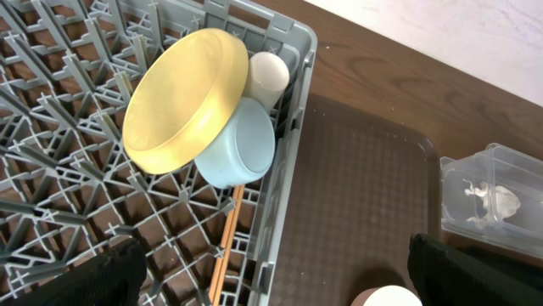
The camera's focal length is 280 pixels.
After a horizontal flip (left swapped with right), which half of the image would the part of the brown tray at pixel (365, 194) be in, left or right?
Left
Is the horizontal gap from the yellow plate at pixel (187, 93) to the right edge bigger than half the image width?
Yes
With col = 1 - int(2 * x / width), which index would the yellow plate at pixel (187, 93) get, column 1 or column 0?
Column 1
